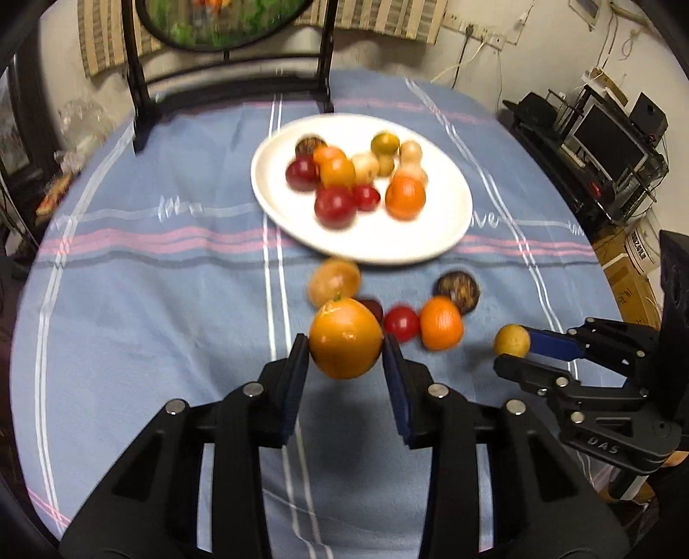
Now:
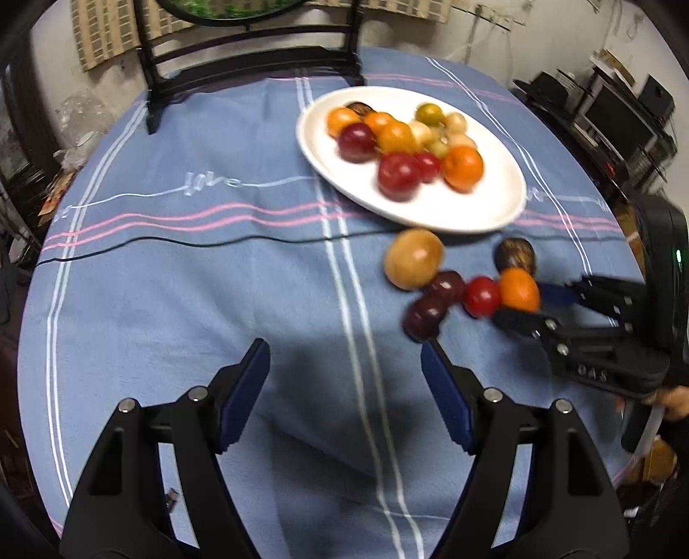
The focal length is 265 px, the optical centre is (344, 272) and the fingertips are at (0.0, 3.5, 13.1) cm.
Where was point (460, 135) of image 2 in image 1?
[410, 164]
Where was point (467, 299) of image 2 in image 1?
[386, 326]
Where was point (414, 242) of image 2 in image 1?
[330, 272]
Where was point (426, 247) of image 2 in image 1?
[341, 277]
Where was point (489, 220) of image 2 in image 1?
[424, 249]
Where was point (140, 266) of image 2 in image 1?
[115, 277]
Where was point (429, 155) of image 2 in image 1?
[369, 187]
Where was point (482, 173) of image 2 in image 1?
[423, 201]
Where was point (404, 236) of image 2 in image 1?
[325, 265]
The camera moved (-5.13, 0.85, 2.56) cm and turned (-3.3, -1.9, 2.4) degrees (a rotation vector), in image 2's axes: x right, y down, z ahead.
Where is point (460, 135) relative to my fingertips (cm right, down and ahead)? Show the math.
Match in image 1: (410, 164)
Lens distortion: too large to triangulate
Depth ≈ 25.3 cm
Right of the camera ≈ 13.3 cm
Down from the camera ≈ -15.7 cm
Offset = (right, down, depth) - fingertips = (13.3, -15.7, 25.3) - (0.0, 3.5, 13.1) = (13.3, -19.2, 12.2) cm
Between the fingers? no
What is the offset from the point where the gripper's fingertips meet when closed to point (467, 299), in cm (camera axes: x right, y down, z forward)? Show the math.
Match in image 1: (386, 326)
Lens distortion: too large to triangulate
Depth ≈ 18.1 cm
Right of the camera ≈ 9.2 cm
Down from the camera ≈ 2.0 cm
Offset = (right, down, depth) - fingertips = (9.2, 2.0, 18.1) - (0.0, 3.5, 13.1) = (9.2, -1.5, 5.0) cm
Between the fingers? no
